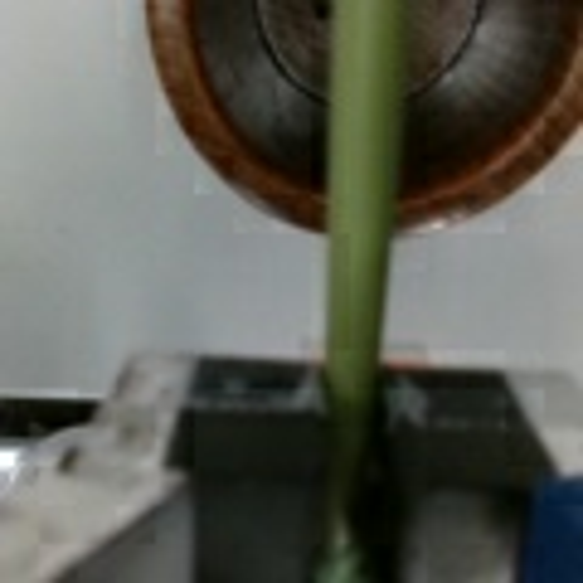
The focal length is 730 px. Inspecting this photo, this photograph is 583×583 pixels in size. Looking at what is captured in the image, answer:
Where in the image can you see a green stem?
(357, 245)

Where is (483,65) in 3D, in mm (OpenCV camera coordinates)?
(50, -74, 220)

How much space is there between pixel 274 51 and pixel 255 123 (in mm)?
105

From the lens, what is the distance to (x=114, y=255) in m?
0.320

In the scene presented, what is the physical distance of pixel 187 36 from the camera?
0.139 m

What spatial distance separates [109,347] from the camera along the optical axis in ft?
1.110

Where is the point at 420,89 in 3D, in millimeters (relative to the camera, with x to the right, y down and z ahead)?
(37, -80, 264)

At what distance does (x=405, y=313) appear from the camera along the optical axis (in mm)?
325

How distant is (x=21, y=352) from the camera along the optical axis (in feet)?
1.118

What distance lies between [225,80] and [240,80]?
20 mm

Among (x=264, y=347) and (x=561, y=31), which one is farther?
(x=264, y=347)

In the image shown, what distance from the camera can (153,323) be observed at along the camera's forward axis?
0.332 meters

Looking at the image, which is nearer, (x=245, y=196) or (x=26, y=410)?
(x=245, y=196)

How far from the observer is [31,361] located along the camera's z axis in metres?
0.343

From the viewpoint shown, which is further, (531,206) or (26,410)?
(26,410)

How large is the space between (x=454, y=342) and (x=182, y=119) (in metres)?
0.212

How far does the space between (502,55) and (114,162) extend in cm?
16.7

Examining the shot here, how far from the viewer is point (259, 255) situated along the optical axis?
31.7 centimetres
